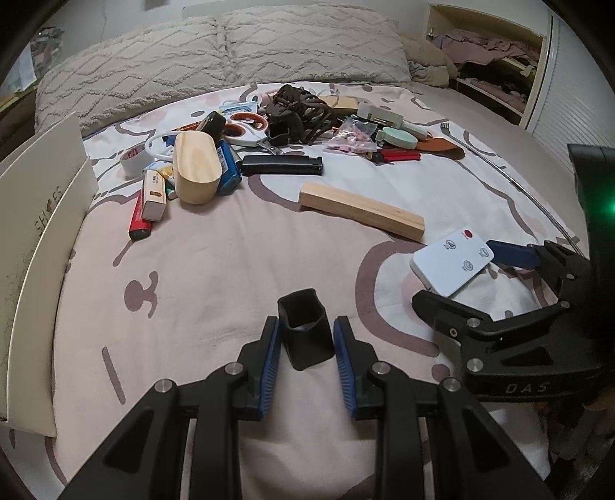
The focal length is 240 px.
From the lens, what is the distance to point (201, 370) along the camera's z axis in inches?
4.02

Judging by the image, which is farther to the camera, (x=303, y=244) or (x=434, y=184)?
(x=434, y=184)

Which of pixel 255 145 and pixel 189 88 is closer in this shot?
pixel 255 145

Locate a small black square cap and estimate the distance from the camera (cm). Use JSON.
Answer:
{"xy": [305, 331], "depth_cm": 10.3}

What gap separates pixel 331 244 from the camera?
156 mm

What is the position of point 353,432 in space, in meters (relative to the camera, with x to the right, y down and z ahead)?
(0.022, 0.076, 0.087)

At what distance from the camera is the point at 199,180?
0.161 metres

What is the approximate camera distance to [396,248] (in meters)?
0.156

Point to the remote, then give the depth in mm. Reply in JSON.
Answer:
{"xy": [451, 264], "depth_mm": 148}

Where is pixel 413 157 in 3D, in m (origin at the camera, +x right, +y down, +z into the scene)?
(0.134, -0.132, 0.250)

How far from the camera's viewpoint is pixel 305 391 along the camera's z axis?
10.0 centimetres

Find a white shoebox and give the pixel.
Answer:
(34, 215)

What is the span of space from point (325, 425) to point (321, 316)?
52mm

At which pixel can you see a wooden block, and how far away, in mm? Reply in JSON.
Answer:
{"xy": [361, 210], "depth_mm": 162}

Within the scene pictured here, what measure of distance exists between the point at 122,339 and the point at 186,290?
5.4cm

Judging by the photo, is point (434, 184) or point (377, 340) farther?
point (434, 184)

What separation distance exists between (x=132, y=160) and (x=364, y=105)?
299 mm

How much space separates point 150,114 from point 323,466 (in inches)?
20.85

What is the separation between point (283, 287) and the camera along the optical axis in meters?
0.135

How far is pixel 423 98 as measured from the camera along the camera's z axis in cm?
59.2

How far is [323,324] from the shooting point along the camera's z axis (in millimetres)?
106

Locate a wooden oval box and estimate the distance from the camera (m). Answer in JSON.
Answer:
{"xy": [196, 167], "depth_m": 0.167}
